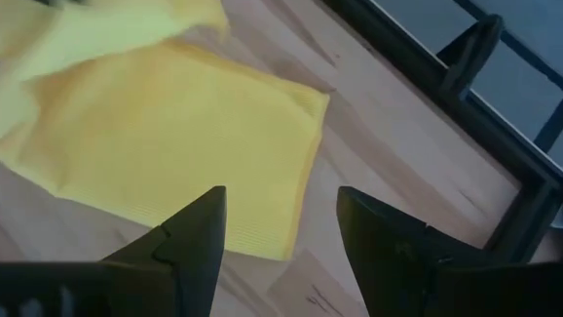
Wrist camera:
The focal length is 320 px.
Hit the black frame rail near 440,73 sideways toward the nearest side edge of the frame. Which way is that, right or left?
=> Right.
A vertical line starts at the photo's centre and slides sideways. To cross the yellow towel near 129,120 before reaching a side edge, which way should it slide, right or left?
=> Left.
